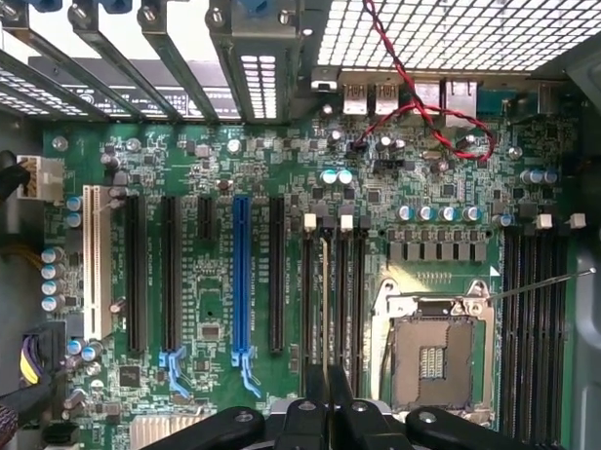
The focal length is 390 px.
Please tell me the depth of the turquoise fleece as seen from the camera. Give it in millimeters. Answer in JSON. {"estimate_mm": null}
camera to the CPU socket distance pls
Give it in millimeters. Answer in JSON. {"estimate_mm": 235}
